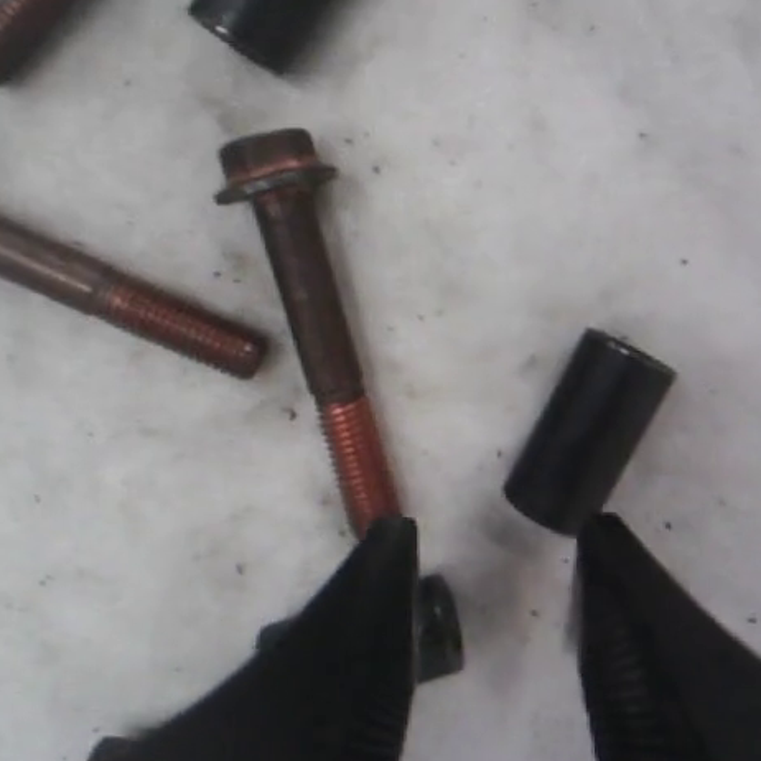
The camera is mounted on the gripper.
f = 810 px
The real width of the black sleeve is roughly 1.7 cm.
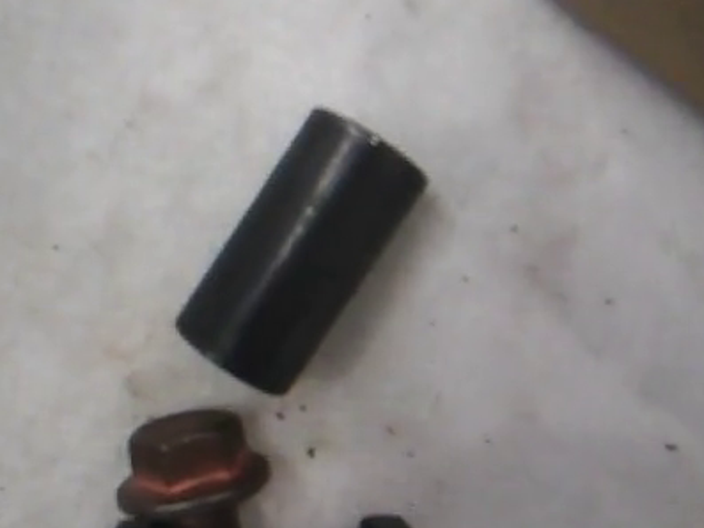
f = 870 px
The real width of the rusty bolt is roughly 1.7 cm.
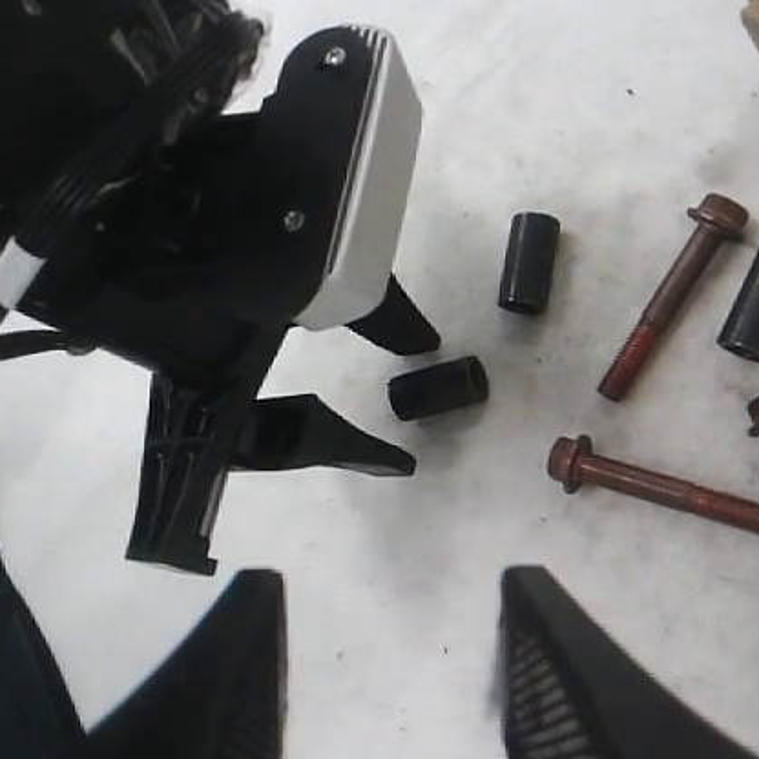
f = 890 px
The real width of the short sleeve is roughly 1.8 cm.
